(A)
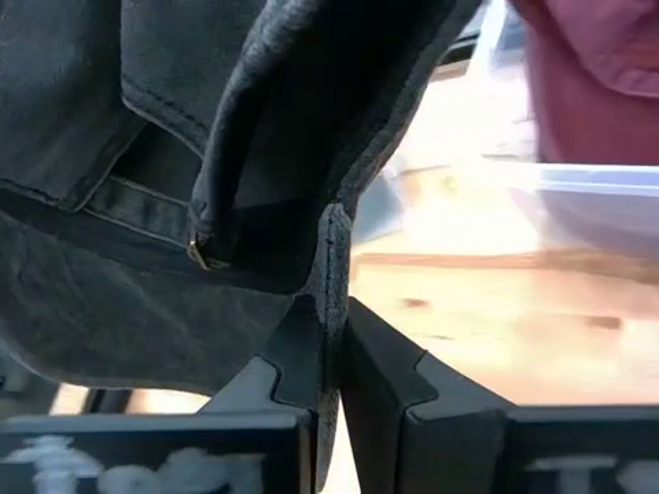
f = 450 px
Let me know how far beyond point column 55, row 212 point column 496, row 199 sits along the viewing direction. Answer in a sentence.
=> Depth-wise, point column 496, row 199 exceeds point column 55, row 212 by 261 millimeters.
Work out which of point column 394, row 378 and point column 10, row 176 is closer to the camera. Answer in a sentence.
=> Between point column 394, row 378 and point column 10, row 176, the one that comes first in depth is point column 394, row 378.
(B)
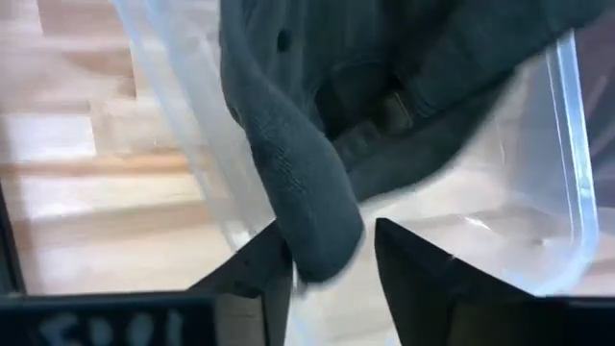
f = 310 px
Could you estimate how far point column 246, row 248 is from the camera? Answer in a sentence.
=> Point column 246, row 248 is at a depth of 79 millimeters.
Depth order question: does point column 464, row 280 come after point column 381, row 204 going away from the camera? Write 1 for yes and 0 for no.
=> 0
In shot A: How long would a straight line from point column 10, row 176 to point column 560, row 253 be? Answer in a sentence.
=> The vector from point column 10, row 176 to point column 560, row 253 has a length of 370 millimeters.
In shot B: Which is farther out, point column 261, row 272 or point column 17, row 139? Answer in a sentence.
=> Of point column 261, row 272 and point column 17, row 139, the more remote from the camera is point column 17, row 139.
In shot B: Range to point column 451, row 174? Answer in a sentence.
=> Point column 451, row 174 appears at a camera distance of 339 millimeters.
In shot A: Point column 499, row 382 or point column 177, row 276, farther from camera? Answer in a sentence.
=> Of the pair point column 499, row 382 and point column 177, row 276, the one farther out is point column 499, row 382.
